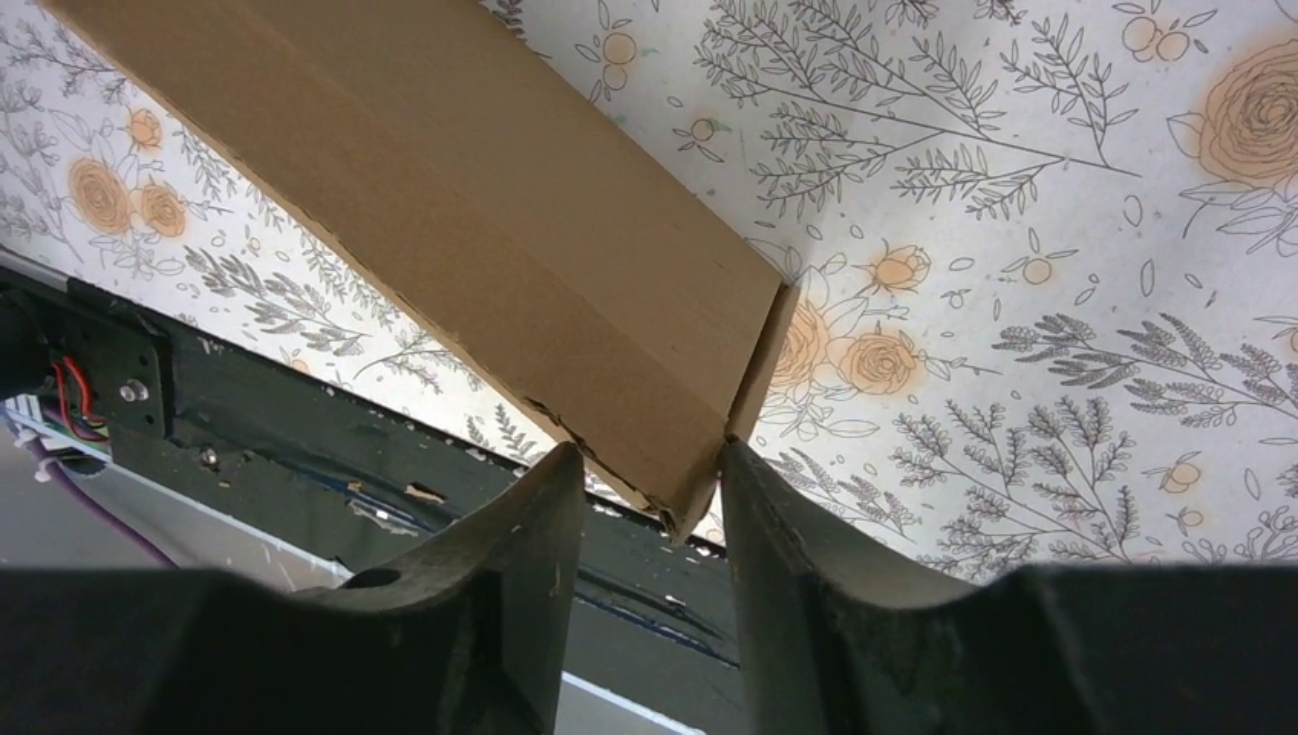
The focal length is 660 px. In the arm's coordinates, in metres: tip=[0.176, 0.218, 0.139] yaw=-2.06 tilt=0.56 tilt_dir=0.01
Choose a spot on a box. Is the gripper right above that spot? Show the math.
Box: at (394, 118)
Going straight down, the gripper lands at: (651, 456)
Error right in the picture ≈ -0.064 m
Error up in the picture ≈ 0.071 m
Picture right, in the arm's axes = (cos(yaw), sin(yaw)) = (cos(-2.06), sin(-2.06)) = (-0.470, -0.883)
Picture up, in the arm's axes = (-sin(yaw), cos(yaw)) = (0.883, -0.470)
Move = error right * picture right + error up * picture up = -0.064 * (-0.470, -0.883) + 0.071 * (0.883, -0.470) = (0.093, 0.023) m
Target = tip + move = (0.176, 0.218) + (0.093, 0.023) = (0.269, 0.241) m
Distance to move = sqrt(0.093^2 + 0.023^2) = 0.096 m
Lined up (within 0.02 m)? 0.096 >= 0.02, so no
